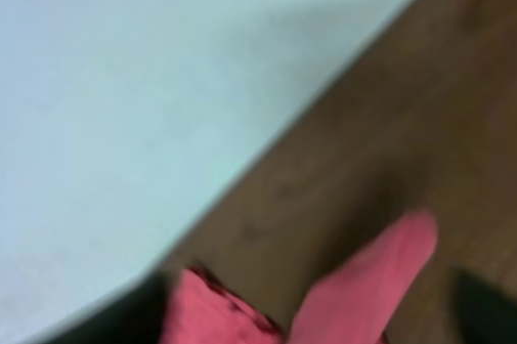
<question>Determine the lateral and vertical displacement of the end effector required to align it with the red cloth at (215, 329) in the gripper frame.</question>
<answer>Go 12.2 centimeters left and 29.4 centimeters down.</answer>
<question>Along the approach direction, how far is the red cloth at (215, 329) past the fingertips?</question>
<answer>23.7 centimeters forward.</answer>
